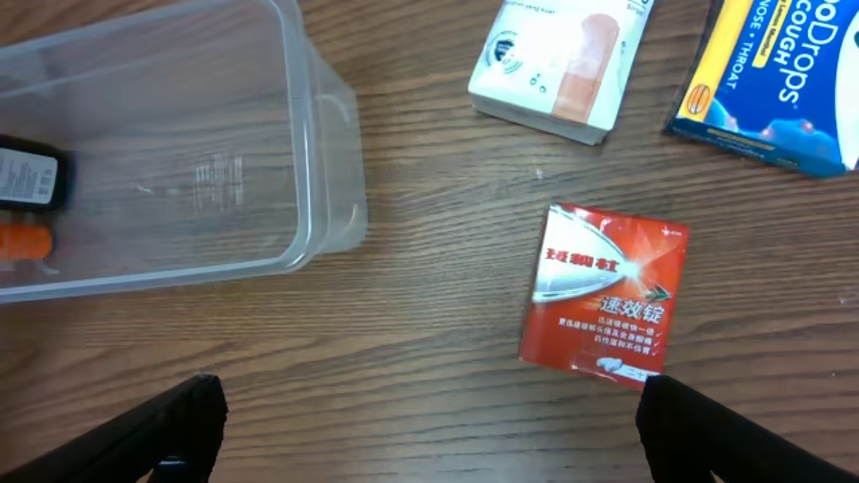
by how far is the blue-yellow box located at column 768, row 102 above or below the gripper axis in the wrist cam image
up: 4.5 centimeters

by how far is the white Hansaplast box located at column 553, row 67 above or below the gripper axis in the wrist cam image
up: 5.9 centimeters

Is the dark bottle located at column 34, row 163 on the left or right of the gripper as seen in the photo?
left

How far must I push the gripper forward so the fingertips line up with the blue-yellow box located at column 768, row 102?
14.4 centimeters

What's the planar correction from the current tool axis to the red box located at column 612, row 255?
right: 9.6 centimeters / down: 2.9 centimeters

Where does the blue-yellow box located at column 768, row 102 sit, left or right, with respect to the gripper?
right

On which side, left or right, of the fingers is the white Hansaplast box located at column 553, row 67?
right

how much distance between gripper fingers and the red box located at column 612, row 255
16.4 centimeters

